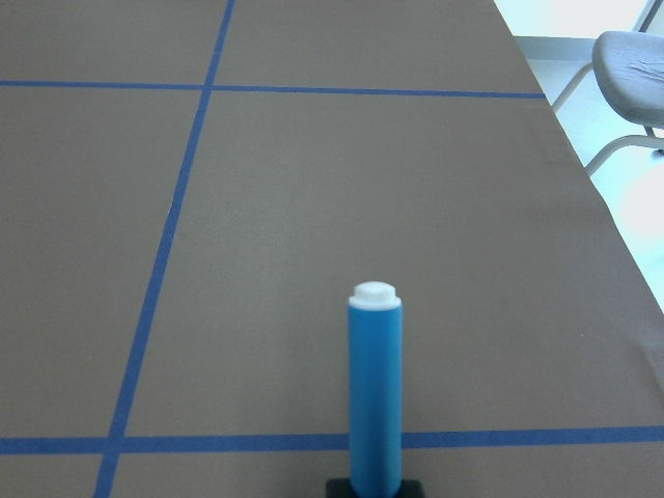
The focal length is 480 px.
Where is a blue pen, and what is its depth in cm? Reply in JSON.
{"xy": [375, 306], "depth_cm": 19.3}
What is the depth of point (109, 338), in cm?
34.6
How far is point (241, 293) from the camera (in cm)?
37.7
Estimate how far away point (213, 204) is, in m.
0.44
